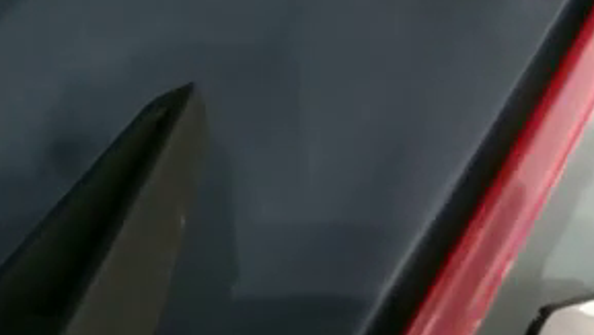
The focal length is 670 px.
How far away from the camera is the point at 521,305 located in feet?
3.596

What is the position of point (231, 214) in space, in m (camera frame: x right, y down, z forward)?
(-0.017, 0.013, 0.192)

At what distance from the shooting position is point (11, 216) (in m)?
0.194

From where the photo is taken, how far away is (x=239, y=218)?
0.192 meters

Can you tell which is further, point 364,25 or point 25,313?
point 364,25

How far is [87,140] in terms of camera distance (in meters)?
0.201

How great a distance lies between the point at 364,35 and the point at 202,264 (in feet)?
0.277

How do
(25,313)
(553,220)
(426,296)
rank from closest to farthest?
1. (25,313)
2. (426,296)
3. (553,220)

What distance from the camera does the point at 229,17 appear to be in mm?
214

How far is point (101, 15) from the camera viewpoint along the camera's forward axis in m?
0.215

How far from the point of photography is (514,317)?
1089 mm

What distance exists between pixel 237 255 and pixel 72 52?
79mm

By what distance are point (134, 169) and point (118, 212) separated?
0.036 ft

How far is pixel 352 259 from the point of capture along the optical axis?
186mm

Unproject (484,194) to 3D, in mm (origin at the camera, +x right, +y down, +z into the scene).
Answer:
(57, 8, 198)

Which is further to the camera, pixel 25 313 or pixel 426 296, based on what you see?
pixel 426 296

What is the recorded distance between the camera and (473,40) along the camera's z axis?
0.686ft

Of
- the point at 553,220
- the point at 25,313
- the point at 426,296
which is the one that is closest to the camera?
the point at 25,313

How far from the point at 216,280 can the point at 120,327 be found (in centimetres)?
9.3

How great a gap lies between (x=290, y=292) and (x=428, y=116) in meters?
0.066

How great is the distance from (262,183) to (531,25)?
0.331ft

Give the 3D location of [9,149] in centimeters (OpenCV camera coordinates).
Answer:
(-7.7, -0.5, 20.1)

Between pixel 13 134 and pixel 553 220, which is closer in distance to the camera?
pixel 13 134
